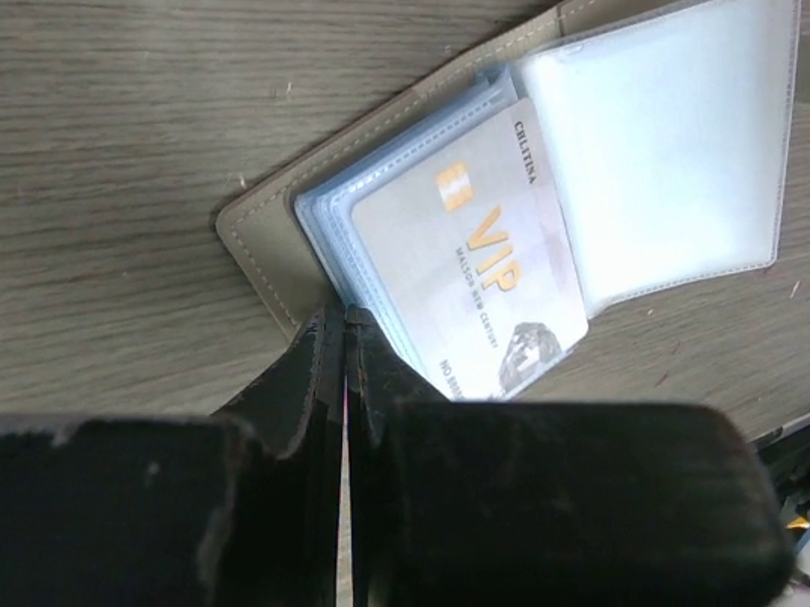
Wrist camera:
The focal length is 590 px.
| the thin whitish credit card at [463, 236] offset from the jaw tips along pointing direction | 1.7 centimeters. |
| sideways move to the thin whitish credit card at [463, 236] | 3.1 centimeters right. |
